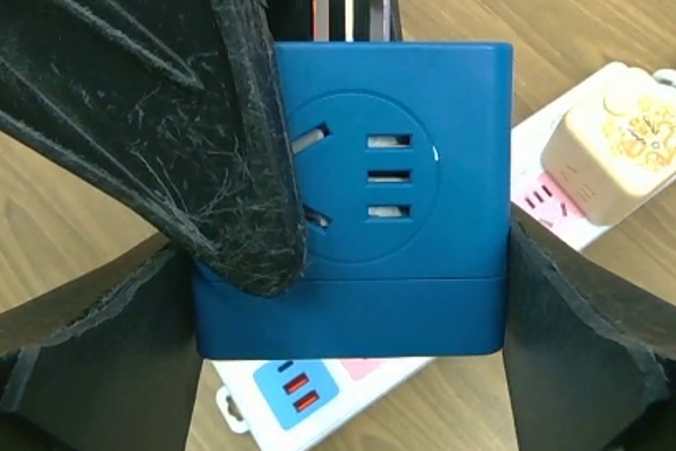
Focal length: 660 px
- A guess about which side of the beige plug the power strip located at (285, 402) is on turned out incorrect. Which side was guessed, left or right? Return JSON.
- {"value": "right"}
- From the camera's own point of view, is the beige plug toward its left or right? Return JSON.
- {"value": "right"}
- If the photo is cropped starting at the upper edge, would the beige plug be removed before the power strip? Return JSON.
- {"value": "yes"}
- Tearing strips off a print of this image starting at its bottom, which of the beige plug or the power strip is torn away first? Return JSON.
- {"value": "the power strip"}
